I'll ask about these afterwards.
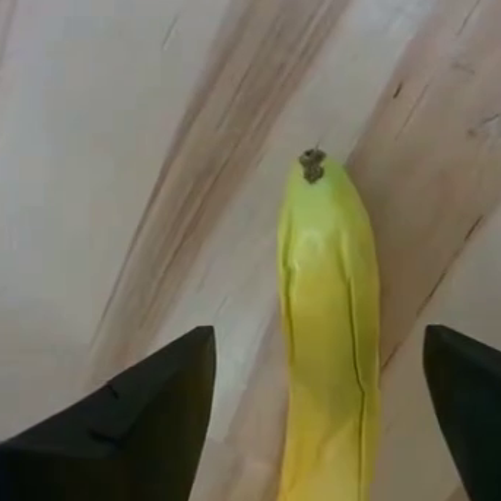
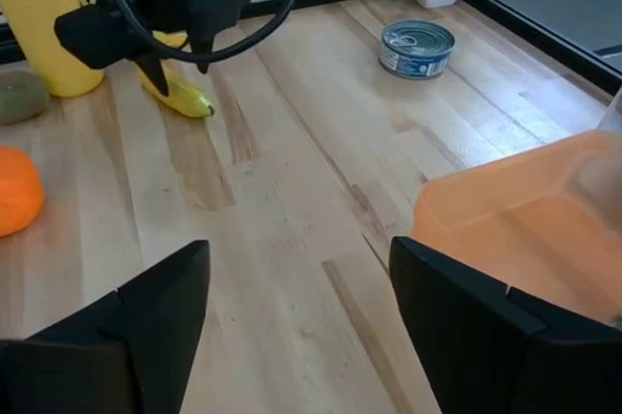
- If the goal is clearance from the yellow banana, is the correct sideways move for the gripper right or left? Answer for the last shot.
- Right.
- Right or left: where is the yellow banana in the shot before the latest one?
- Right.
